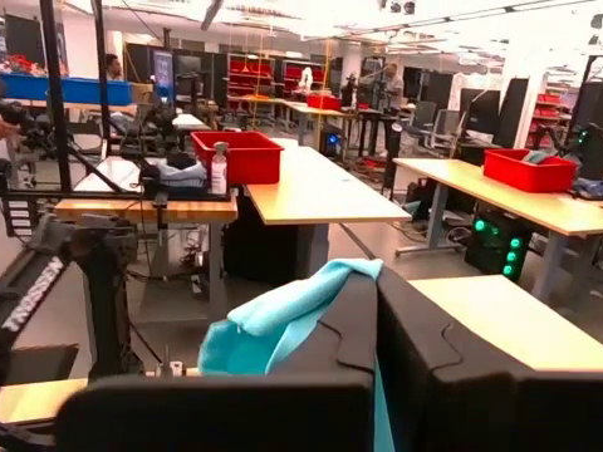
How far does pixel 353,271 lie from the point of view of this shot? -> Roughly 10.2 cm.
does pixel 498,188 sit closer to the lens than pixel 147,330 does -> No.
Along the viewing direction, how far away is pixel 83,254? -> Roughly 55.9 cm.
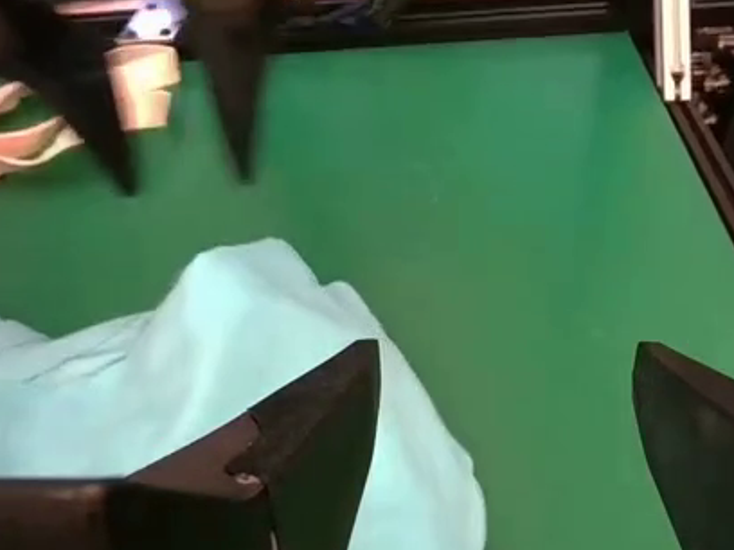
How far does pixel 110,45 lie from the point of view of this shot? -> Roughly 53.4 cm.
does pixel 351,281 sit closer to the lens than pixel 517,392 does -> No.
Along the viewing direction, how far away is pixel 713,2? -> Roughly 45.9 cm.
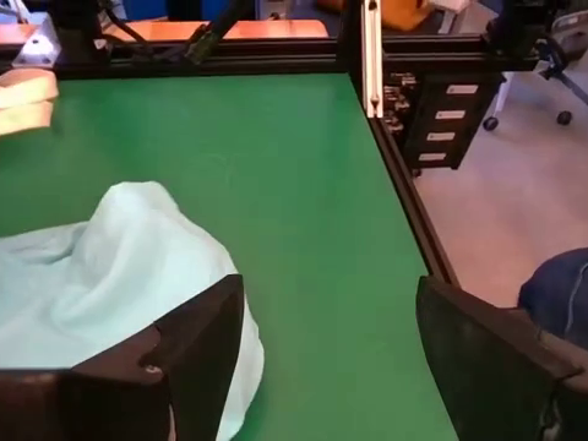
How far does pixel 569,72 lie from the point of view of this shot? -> Roughly 221.0 cm.
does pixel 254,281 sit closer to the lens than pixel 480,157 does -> Yes.
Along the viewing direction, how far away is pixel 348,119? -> Roughly 49.0 cm.
